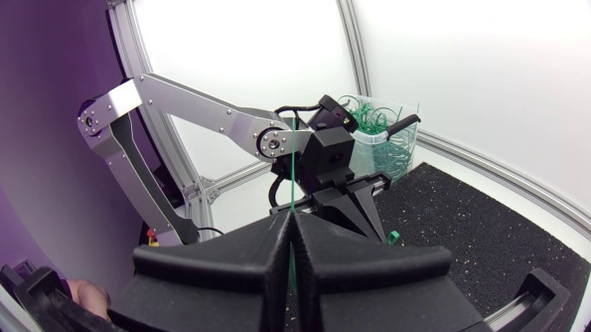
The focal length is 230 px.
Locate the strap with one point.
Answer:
[293, 176]

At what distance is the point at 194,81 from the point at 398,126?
0.585 m

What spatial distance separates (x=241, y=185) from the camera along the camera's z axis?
2.472ft

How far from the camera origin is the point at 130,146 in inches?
11.21

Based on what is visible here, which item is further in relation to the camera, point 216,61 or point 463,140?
point 216,61

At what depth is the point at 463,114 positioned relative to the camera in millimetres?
494

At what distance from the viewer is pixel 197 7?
1.688ft

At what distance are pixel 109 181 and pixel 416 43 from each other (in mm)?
2351

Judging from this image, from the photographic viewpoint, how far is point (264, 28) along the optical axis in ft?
2.052

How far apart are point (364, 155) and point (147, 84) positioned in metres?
0.457

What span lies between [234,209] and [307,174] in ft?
1.440

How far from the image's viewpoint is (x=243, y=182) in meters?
0.762

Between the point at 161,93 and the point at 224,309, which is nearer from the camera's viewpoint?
the point at 224,309

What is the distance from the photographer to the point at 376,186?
11.18 inches

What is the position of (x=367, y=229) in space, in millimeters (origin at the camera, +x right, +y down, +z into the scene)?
(71, 63, 212)

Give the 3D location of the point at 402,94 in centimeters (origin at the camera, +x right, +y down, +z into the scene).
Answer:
(37.2, -24.2, 69.1)

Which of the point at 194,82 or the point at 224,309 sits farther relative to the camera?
the point at 194,82

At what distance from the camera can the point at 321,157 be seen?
9.47 inches
